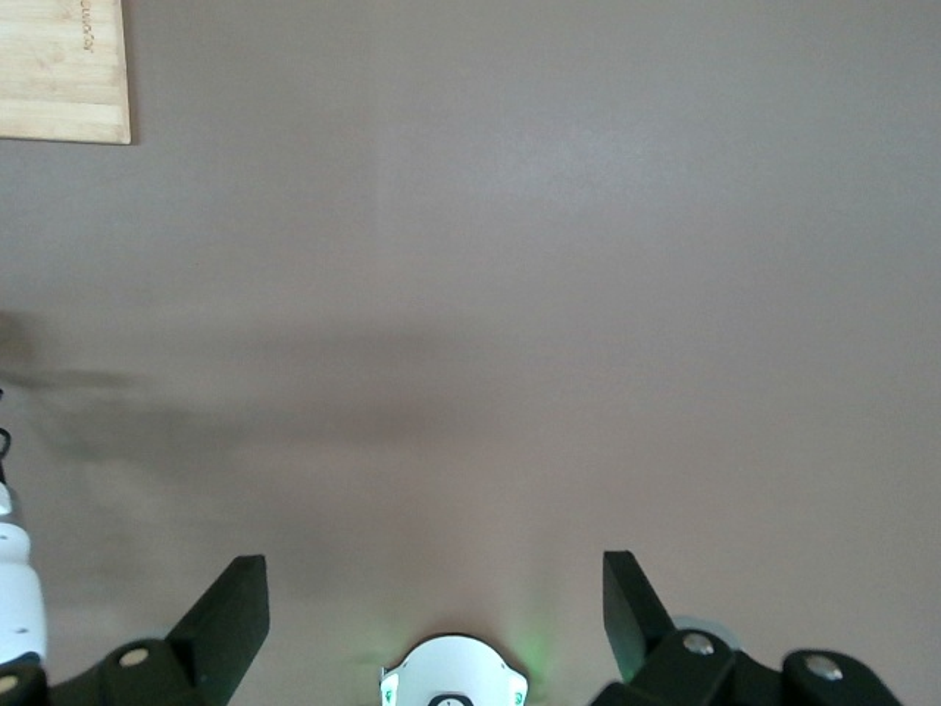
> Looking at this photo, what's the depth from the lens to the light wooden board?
57.3 cm.
